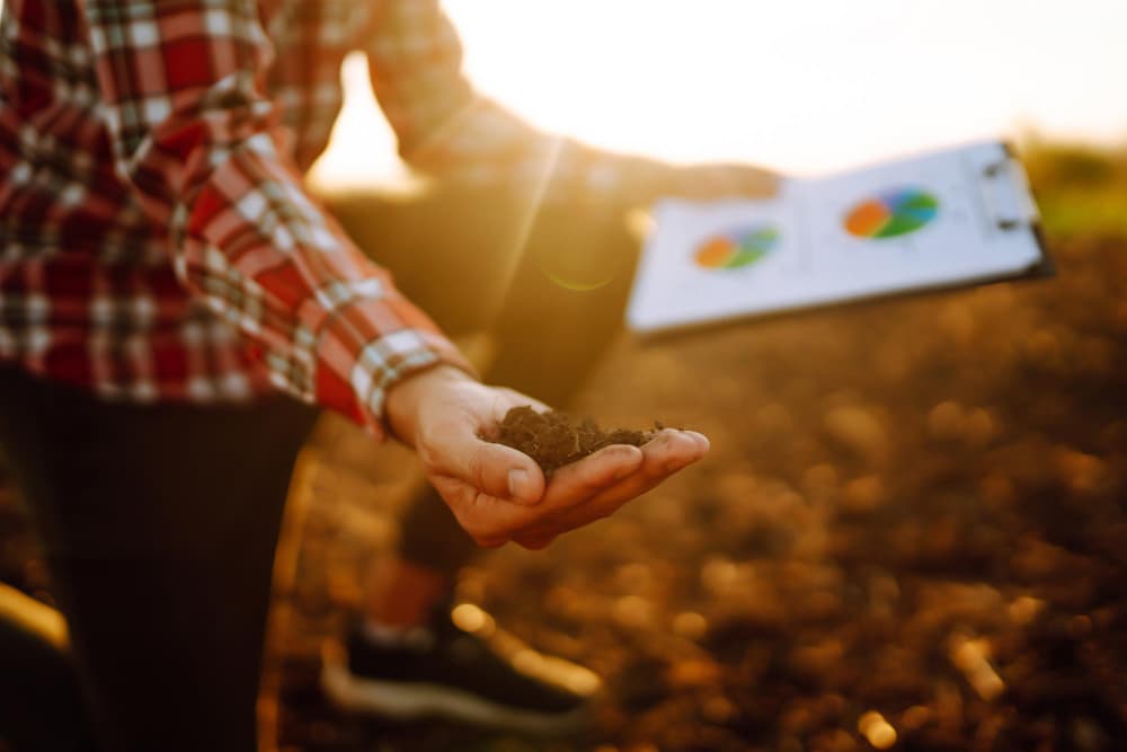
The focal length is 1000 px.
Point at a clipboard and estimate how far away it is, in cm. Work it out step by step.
Position in the image: (840, 239)
Edges: (633, 283), (1036, 205)
Size in pixels = √((1036 - 633)² + (283 - 205)²) = 410 px
True size ≈ 34.6 cm
Depth = focal length · true size / size in pixels = 1000 · 34.6 / 410 = 84.4 cm
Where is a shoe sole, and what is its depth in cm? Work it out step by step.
Position in the image: (438, 705)
Edges: (321, 684), (583, 727)
Size in pixels = √((583 - 321)² + (727 - 684)²) = 266 px
True size ≈ 24.2 cm
Depth = focal length · true size / size in pixels = 1000 · 24.2 / 266 = 91.0 cm
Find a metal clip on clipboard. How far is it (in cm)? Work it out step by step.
Position in the image: (1009, 195)
Edges: (996, 161), (1020, 227)
Size in pixels = √((1020 - 996)² + (227 - 161)²) = 70 px
True size ≈ 5.5 cm
Depth = focal length · true size / size in pixels = 1000 · 5.5 / 70 = 78.6 cm
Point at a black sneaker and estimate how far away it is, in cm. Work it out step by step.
Position in the image: (459, 677)
Edges: (324, 661), (596, 692)
Size in pixels = √((596 - 324)² + (692 - 661)²) = 274 px
True size ≈ 25.2 cm
Depth = focal length · true size / size in pixels = 1000 · 25.2 / 274 = 92.0 cm
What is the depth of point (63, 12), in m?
0.619
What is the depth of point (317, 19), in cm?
70.8
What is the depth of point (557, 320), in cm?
89.8
